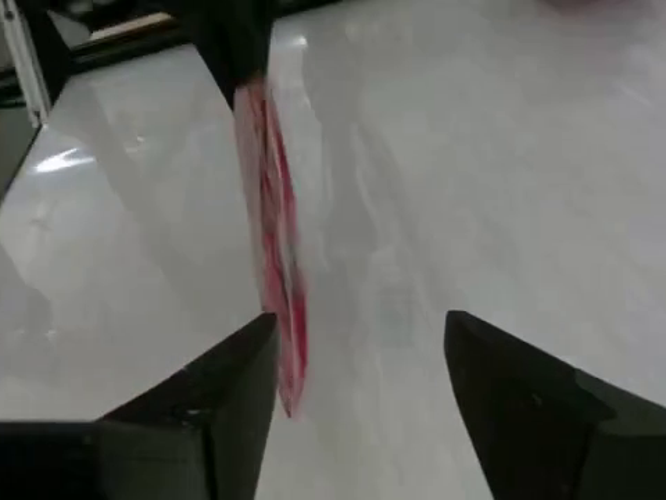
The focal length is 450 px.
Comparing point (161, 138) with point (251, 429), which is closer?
point (251, 429)

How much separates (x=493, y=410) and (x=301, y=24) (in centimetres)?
55.6

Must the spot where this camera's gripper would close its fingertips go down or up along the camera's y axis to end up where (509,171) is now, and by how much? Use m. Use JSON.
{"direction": "up", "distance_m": 0.072}

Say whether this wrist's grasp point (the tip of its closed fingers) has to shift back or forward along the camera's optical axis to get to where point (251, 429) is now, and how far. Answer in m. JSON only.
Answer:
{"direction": "back", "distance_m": 0.030}

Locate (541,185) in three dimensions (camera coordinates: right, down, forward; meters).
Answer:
(0.134, -0.042, 0.294)

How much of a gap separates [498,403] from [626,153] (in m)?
0.288

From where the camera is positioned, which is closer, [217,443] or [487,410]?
[217,443]

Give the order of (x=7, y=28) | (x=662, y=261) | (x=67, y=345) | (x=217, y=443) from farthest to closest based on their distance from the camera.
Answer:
(x=7, y=28), (x=67, y=345), (x=662, y=261), (x=217, y=443)

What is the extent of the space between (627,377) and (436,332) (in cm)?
8.6

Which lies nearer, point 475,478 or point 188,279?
point 475,478

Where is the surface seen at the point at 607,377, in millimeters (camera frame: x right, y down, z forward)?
(124, 57, 206)

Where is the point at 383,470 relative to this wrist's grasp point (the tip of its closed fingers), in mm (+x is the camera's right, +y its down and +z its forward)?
(15, 77, 85)

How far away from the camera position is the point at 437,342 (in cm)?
23.2

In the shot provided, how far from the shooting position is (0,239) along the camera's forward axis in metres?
0.355

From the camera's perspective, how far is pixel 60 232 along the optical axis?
0.348 metres

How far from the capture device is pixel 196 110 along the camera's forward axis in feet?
1.463

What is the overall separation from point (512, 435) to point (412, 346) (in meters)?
0.156

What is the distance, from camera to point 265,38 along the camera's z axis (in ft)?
0.761

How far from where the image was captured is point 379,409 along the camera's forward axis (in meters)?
0.213

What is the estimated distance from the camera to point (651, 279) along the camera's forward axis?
9.25 inches

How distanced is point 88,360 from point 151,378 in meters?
0.048

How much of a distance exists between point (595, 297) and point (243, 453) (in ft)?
0.715

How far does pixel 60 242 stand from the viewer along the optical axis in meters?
0.340

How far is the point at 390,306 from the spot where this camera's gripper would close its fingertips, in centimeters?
14.4

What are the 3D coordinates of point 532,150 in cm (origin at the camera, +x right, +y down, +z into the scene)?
(13.9, -6.9, 31.8)

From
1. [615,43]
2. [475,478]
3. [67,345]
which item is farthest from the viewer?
[615,43]

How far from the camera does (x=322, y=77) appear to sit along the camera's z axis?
44.6 cm
